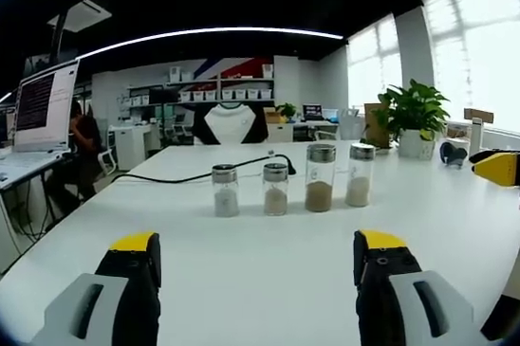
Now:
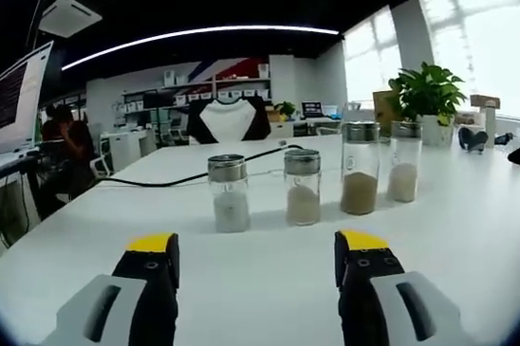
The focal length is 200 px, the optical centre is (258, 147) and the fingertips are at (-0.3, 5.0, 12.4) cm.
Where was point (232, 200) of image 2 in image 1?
[227, 195]
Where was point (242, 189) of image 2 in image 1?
[234, 187]
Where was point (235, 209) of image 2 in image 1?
[229, 202]
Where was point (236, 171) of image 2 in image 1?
[230, 176]
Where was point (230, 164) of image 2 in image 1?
[227, 172]
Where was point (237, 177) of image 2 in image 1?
[231, 180]
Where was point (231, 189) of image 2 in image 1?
[226, 187]
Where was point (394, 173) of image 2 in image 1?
[351, 183]
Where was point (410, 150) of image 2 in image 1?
[365, 167]
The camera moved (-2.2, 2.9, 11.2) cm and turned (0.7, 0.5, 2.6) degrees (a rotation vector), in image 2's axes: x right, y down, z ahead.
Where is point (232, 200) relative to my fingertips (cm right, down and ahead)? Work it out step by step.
In image 1: (227, 195)
Lens distortion: small
Without the rotation = (227, 195) rotated by (-0.7, -0.5, -2.6) degrees = (227, 199)
Shift in x = 227 - 232 = -5 px, too small to triangulate
Depth by eye ≈ 21.5 cm
Right of the camera ≈ -2.9 cm
Down from the camera ≈ 5.9 cm
Offset = (right, down, depth) - fingertips = (-2.9, 5.9, 21.5) - (-0.3, 5.0, 12.4) = (-2.6, 0.9, 9.1) cm
Is that point where the fingertips would close? no
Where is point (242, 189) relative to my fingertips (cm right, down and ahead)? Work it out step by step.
In image 1: (234, 187)
Lens distortion: small
Without the rotation = (234, 187) rotated by (-0.7, -0.5, -2.6) degrees = (234, 191)
Shift in x = 234 - 242 = -8 px, too small to triangulate
Depth by eye ≈ 22.0 cm
Right of the camera = (x - centre x) · depth / focal length = (242 - 258) · 22.0 / 200 = -1.8 cm
Down from the camera = (y - centre y) · depth / focal length = (189 - 147) · 22.0 / 200 = 4.6 cm
Offset = (right, down, depth) - fingertips = (-1.8, 4.6, 22.0) - (-0.3, 5.0, 12.4) = (-1.5, -0.4, 9.6) cm
Is that point where the fingertips would close? no
